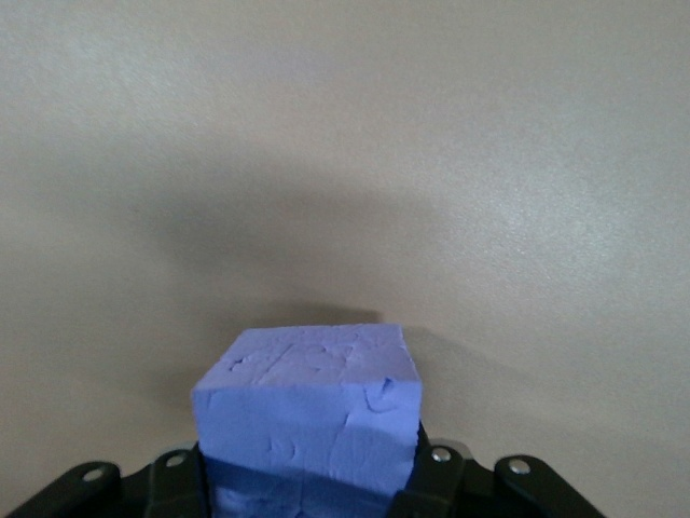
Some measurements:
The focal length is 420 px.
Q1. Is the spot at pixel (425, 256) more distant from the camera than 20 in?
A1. no

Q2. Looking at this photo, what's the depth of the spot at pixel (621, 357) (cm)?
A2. 17.5 cm

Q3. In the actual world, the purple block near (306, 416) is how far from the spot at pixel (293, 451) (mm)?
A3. 11 mm

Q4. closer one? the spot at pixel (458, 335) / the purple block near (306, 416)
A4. the purple block near (306, 416)

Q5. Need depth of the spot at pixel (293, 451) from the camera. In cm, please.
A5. 11.5 cm

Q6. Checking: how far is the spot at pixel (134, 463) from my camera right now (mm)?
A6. 203 mm

